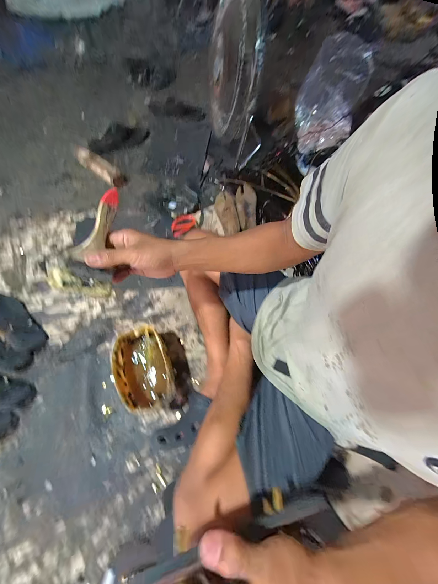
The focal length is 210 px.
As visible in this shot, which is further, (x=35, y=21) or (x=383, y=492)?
(x=35, y=21)

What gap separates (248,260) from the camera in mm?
386

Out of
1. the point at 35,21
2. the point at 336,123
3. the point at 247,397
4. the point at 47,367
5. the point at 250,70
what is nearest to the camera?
the point at 247,397

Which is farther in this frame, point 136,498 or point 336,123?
point 336,123

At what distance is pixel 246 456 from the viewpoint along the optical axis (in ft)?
1.133

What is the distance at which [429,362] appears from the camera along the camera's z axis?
0.565ft

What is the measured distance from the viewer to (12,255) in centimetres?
71.9

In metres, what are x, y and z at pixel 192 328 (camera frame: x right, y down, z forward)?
(-0.081, 0.113, 0.654)

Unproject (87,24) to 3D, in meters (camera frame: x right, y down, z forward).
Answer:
(-0.834, -1.703, 1.351)

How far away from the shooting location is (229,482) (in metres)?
0.319

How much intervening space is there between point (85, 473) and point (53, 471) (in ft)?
0.241

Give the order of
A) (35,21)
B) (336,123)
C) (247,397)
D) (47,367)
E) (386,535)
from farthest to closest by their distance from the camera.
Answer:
1. (35,21)
2. (336,123)
3. (47,367)
4. (247,397)
5. (386,535)

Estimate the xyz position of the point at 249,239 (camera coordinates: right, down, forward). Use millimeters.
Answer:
(55, -94, 382)

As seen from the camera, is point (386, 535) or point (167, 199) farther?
point (167, 199)

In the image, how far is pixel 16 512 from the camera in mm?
463

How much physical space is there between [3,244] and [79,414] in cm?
64.4

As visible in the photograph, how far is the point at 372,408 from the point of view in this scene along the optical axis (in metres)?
0.236

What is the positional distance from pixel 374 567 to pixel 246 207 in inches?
30.69

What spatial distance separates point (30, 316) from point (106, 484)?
0.495 metres

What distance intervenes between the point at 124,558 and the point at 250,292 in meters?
0.603

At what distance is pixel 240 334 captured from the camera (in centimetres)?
54.5

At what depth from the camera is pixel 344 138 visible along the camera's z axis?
951 millimetres

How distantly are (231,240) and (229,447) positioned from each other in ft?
1.156
